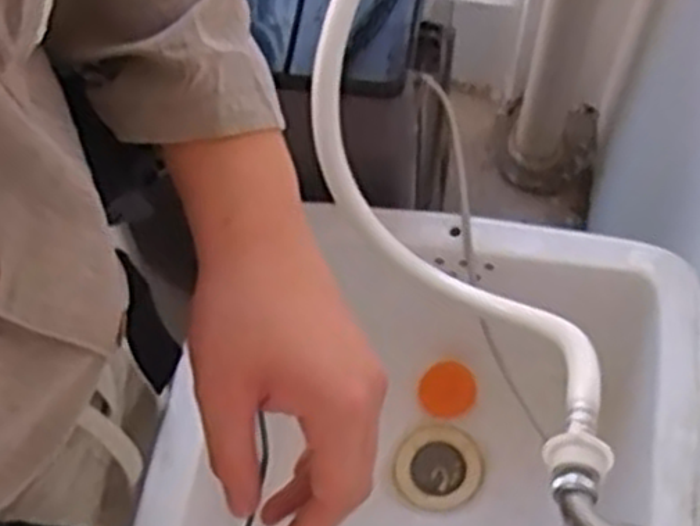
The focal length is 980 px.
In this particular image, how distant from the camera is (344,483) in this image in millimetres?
438

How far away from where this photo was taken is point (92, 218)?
0.379 meters

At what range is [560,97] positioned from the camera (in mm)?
1622

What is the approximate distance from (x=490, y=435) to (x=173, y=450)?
0.316m

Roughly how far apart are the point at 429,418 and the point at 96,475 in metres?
0.319

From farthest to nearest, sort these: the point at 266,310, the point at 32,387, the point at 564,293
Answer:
1. the point at 564,293
2. the point at 266,310
3. the point at 32,387

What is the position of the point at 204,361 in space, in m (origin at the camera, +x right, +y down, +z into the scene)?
(-0.063, 0.044, 0.432)

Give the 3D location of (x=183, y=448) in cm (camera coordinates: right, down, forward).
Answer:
(-12.4, 14.2, 74.1)

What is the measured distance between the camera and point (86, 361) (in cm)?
38.6

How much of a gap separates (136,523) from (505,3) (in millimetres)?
1172

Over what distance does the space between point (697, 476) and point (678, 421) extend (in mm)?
44

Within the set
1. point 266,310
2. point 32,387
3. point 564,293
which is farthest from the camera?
point 564,293

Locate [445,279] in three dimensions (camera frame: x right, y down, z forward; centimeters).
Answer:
(7.2, 1.3, 71.8)

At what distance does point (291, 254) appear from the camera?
43.7 centimetres

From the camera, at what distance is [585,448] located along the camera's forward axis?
19.88 inches

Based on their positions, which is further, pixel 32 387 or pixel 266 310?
pixel 266 310

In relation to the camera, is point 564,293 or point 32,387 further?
point 564,293

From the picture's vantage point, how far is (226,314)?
1.399 feet

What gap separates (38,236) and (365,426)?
167 mm

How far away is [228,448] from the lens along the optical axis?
43.5 centimetres

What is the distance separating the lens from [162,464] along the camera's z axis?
0.735 metres

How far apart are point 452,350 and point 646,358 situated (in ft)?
0.727
